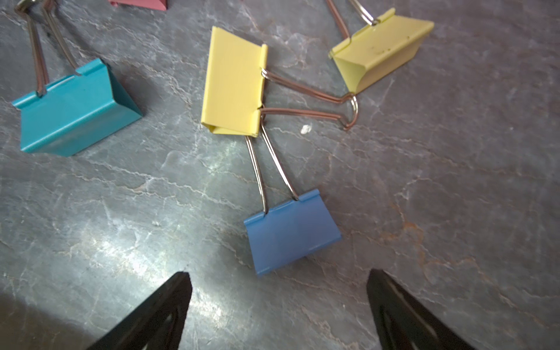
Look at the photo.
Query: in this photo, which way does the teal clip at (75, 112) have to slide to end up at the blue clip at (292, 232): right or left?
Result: right
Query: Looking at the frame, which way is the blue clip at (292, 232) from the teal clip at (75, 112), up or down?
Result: down
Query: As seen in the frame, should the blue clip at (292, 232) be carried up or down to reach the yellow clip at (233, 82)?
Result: up
